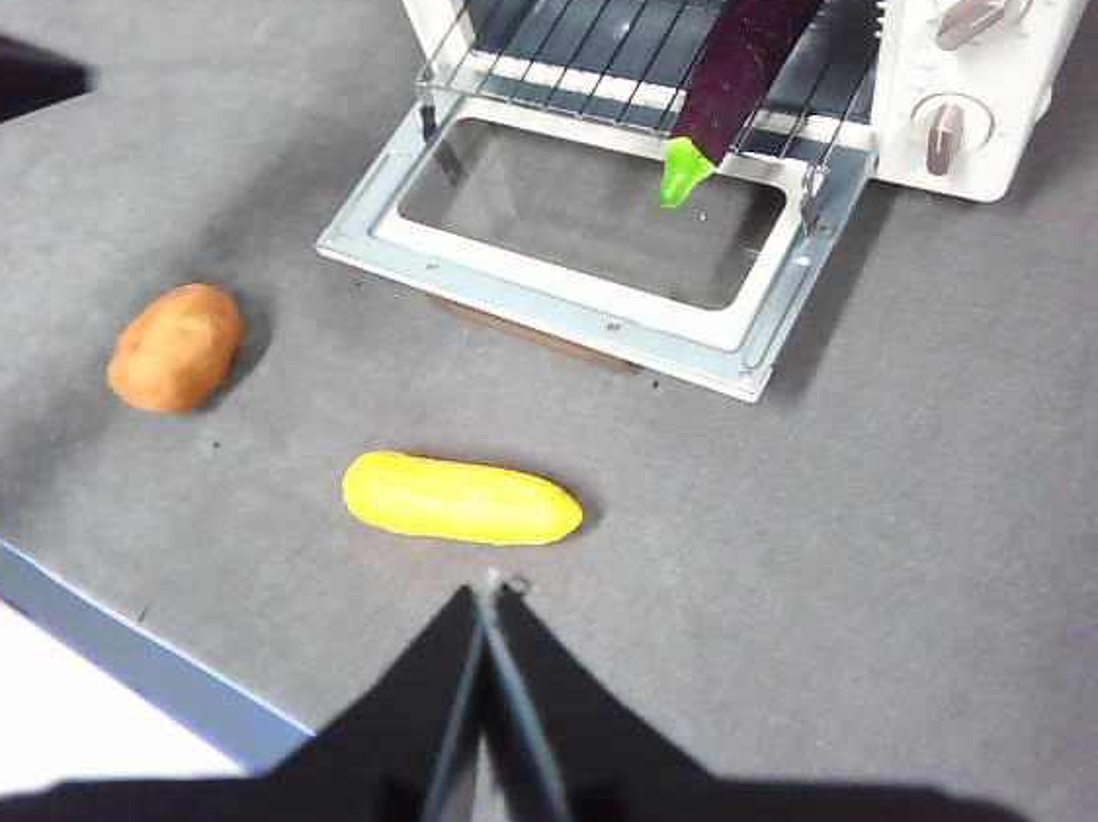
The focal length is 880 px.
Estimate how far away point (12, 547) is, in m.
0.575
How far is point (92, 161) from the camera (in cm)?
71.8
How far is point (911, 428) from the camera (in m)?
0.453
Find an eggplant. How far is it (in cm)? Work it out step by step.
Pixel: (747, 59)
Endpoints: (697, 62), (764, 95)
Size in the image = √((764 − 697)² + (95 − 62)²) = 75 px
Actual size ≈ 3.8 cm
Depth = focal length × actual size / size in the image = 880 × 3.8 / 75 = 44.6 cm
